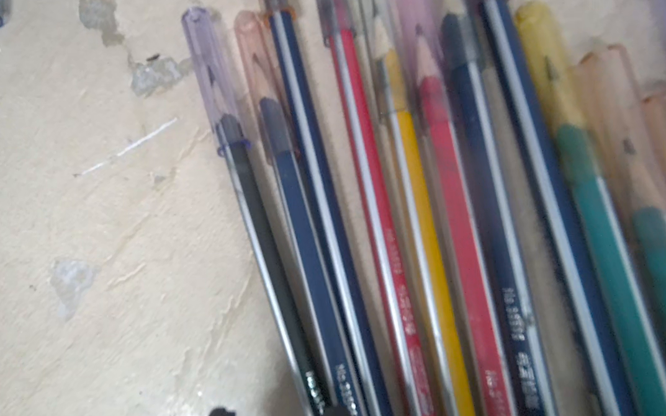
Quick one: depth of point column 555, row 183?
The distance from the camera to point column 555, row 183 is 11.1cm.
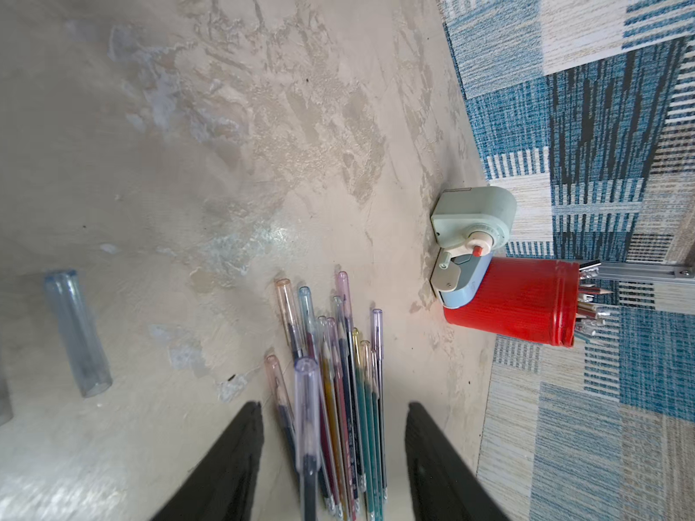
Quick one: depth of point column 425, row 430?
The distance from the camera to point column 425, row 430 is 8.3cm.
